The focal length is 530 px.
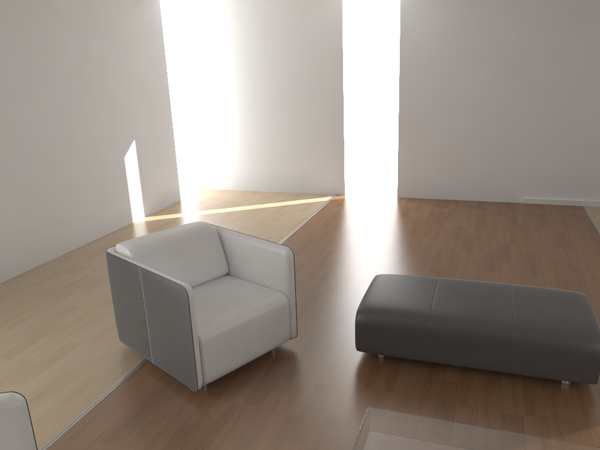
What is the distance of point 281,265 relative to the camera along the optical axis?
3.17 meters

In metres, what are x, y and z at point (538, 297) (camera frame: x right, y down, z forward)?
(1.38, 0.42, 3.07)

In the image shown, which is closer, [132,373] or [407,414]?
[407,414]

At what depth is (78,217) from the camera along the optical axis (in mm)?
5370

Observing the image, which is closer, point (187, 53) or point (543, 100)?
point (543, 100)

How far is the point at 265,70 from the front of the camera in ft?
22.9

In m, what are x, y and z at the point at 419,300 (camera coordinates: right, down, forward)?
(0.70, 0.44, 3.10)

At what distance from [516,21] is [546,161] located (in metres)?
1.61

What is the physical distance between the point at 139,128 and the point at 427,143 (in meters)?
3.48

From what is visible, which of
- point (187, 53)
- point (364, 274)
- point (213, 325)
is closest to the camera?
point (213, 325)

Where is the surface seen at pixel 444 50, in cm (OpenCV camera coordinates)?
(169, -204, 619)

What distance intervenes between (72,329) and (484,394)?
8.84ft

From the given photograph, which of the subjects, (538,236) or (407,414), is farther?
(538,236)

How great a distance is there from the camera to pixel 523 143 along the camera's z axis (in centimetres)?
620

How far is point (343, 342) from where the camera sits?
335 cm

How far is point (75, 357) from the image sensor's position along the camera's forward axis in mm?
3305

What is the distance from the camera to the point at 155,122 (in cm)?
651

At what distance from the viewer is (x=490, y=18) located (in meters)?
5.94

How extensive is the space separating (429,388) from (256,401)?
3.07 feet

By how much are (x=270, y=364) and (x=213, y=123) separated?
4.97 meters

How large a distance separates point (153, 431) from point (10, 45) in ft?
11.8

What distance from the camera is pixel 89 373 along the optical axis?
10.3 feet

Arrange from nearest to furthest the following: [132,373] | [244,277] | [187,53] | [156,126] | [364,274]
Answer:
[132,373], [244,277], [364,274], [156,126], [187,53]
